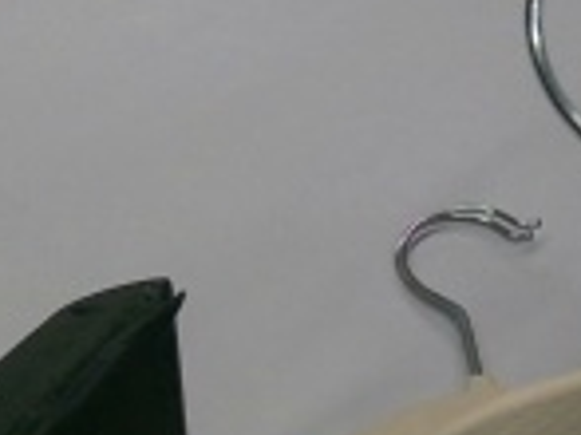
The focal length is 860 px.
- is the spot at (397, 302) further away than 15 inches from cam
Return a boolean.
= false
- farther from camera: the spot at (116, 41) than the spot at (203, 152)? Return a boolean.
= true
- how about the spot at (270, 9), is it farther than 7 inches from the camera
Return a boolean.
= true
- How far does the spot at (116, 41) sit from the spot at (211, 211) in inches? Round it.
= 5
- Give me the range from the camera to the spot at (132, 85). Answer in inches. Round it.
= 15
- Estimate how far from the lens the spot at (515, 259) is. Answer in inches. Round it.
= 12
